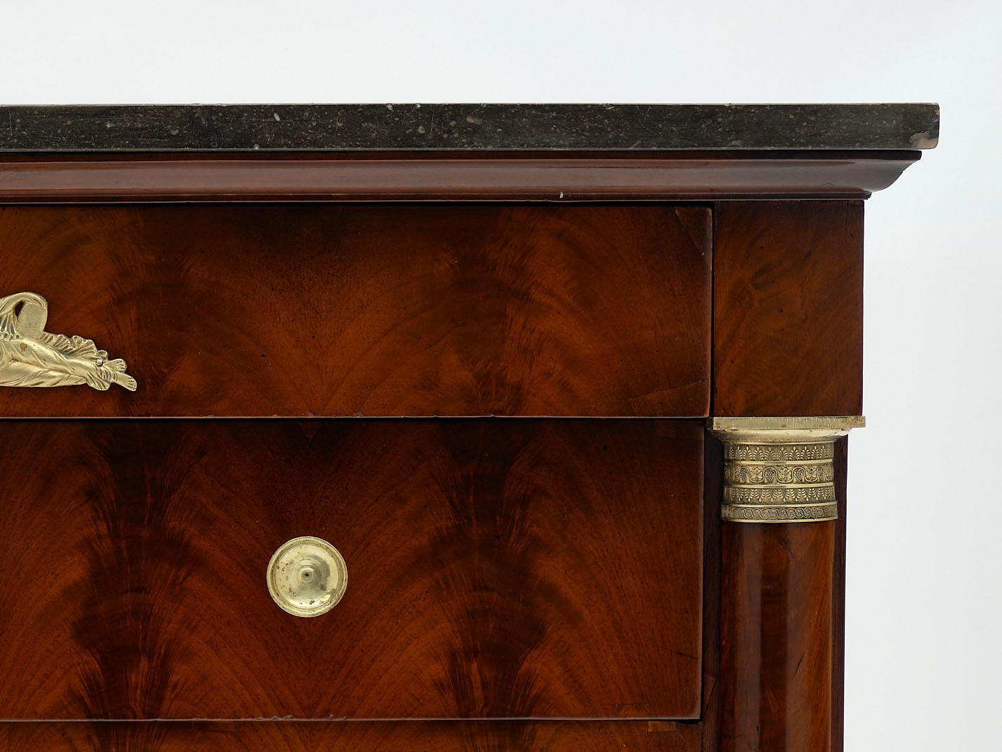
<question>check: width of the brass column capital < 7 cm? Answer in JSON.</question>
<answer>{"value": false}</answer>
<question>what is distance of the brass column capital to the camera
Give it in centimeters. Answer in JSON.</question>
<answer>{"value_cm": 119.2}</answer>
